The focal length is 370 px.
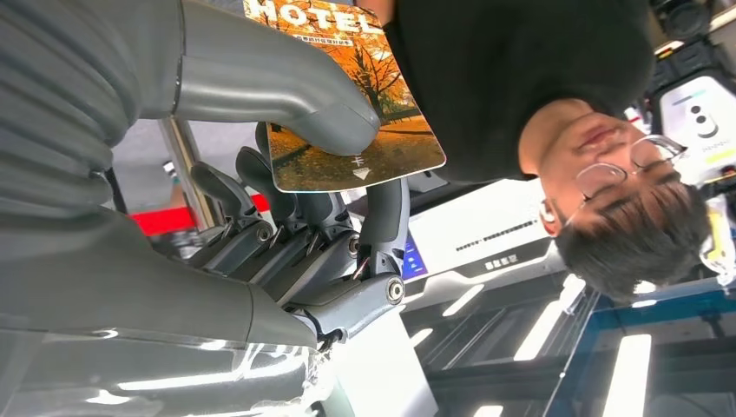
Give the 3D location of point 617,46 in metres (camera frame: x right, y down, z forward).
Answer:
(0.379, -0.252, 0.559)

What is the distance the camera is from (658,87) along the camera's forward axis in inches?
58.03

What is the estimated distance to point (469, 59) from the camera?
614mm

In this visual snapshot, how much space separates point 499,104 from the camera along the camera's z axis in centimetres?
60.6

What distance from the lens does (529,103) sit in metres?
0.59

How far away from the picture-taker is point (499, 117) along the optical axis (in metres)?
0.61

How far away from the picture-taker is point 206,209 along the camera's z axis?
2.558ft

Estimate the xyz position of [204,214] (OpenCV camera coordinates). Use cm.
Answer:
(-34.0, 0.2, 78.0)

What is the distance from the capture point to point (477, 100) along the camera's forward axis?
2.046ft

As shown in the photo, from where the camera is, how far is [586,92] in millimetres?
570

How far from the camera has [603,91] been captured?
1.877 ft
